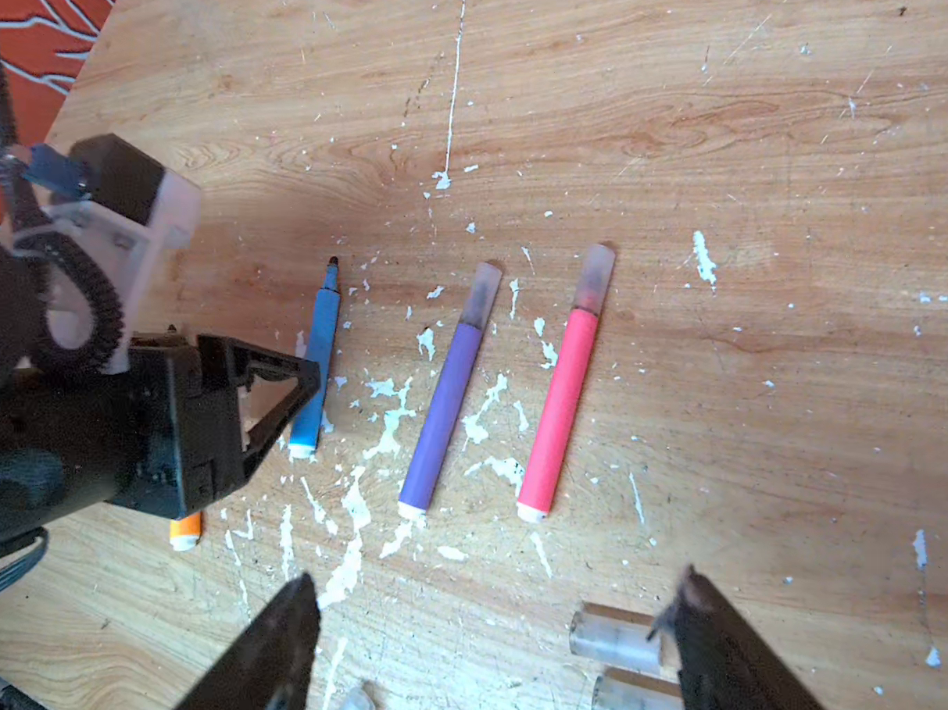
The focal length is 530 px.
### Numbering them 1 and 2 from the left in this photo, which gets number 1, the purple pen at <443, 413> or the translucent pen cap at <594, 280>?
the purple pen

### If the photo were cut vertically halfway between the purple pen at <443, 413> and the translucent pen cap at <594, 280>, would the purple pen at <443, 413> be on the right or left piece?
left

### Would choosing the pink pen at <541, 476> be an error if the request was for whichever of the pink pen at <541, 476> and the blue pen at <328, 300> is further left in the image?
yes

